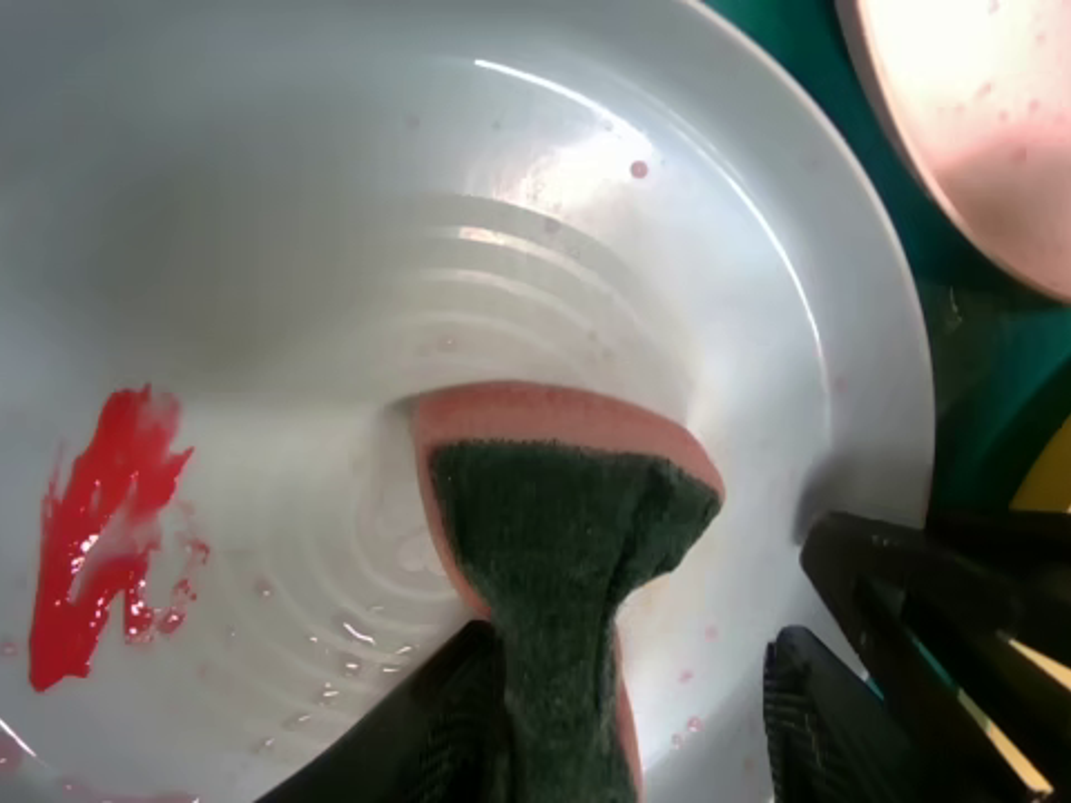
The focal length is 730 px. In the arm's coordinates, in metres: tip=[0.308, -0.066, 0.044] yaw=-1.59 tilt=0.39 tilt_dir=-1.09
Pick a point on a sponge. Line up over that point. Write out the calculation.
Sponge: pixel (572, 487)
Spot straight below the gripper: (592, 597)
Offset right in the image ~ -0.002 m
Offset up in the image ~ 0.018 m
Image right, in the arm's axes = (cos(yaw), sin(yaw)) = (cos(-1.59), sin(-1.59)) = (-0.019, -1.000)
Image up, in the arm's axes = (-sin(yaw), cos(yaw)) = (1.000, -0.019)
Move = offset right * image right + offset up * image up = -0.002 * (-0.019, -1.000) + 0.018 * (1.000, -0.019) = (0.018, 0.002) m
New position = tip + move = (0.308, -0.066) + (0.018, 0.002) = (0.326, -0.064) m
Distance to move = sqrt(0.018**2 + 0.002**2) = 0.018 m
Already lined up (within 0.02 m)? 0.018 < 0.02, so yes
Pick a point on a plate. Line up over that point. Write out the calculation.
Plate: pixel (293, 213)
Spot straight below the gripper: (592, 597)
Offset right in the image ~ -0.038 m
Offset up in the image ~ 0.056 m
Image right, in the arm's axes = (cos(yaw), sin(yaw)) = (cos(-1.59), sin(-1.59)) = (-0.019, -1.000)
Image up, in the arm's axes = (-sin(yaw), cos(yaw)) = (1.000, -0.019)
Move = offset right * image right + offset up * image up = -0.038 * (-0.019, -1.000) + 0.056 * (1.000, -0.019) = (0.057, 0.037) m
New position = tip + move = (0.308, -0.066) + (0.057, 0.037) = (0.365, -0.029) m
Distance to move = sqrt(0.057**2 + 0.037**2) = 0.068 m
Already lined up (within 0.02 m)? 0.068 >= 0.02, so no
